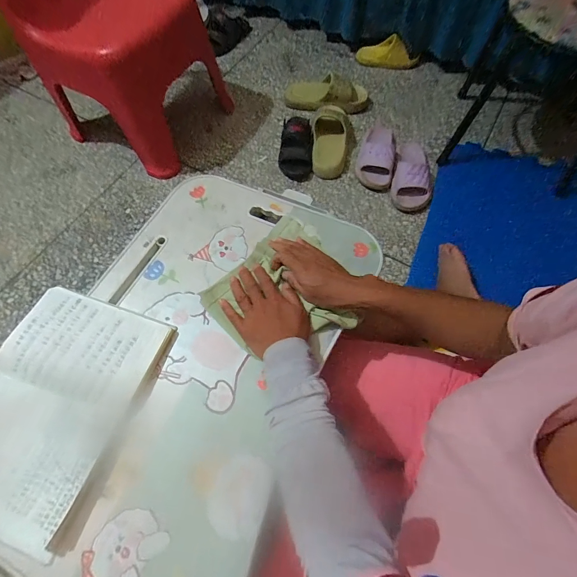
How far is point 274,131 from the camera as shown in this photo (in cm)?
96.0

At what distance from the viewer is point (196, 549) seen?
363 mm

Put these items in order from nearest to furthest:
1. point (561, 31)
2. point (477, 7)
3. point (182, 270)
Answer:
point (182, 270)
point (561, 31)
point (477, 7)

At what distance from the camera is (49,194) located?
871mm

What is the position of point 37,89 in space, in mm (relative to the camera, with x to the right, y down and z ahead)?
(-766, -607, 1006)

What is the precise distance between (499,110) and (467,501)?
1.022m

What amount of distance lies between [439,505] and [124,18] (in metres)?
1.133

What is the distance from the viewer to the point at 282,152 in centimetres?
89.8

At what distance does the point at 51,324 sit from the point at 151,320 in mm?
131

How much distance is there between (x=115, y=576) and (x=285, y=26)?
4.420 feet

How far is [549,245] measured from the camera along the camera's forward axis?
710mm

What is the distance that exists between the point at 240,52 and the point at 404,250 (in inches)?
33.71

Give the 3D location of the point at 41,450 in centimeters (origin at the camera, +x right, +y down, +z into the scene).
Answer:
(-29.2, 19.2, 39.0)

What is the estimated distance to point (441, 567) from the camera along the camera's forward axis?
0.717 ft

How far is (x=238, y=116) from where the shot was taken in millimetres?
972

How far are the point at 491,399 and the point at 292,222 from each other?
38.4 centimetres

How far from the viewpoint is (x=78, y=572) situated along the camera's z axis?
0.354 m

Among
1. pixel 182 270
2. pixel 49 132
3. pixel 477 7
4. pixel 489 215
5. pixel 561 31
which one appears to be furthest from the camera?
pixel 49 132

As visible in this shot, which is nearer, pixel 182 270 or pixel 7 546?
pixel 7 546

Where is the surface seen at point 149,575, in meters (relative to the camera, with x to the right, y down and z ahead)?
(-0.150, 0.309, 0.355)

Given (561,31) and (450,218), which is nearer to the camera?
(561,31)

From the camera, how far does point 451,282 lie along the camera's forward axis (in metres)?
0.750

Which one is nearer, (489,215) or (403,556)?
(403,556)
